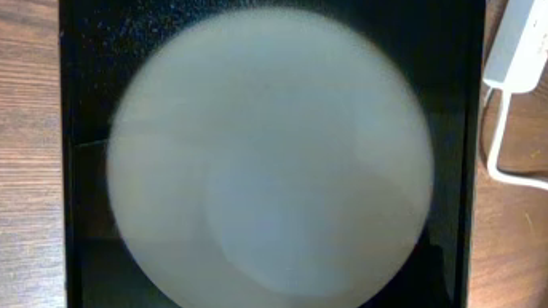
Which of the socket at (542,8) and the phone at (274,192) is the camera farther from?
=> The socket is the more distant one.
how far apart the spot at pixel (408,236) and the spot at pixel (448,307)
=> Close to 1.5 centimeters.
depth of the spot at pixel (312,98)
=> Approximately 8.9 centimeters.
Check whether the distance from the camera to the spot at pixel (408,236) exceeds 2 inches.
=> yes
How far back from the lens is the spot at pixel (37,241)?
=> 28.5 centimeters.
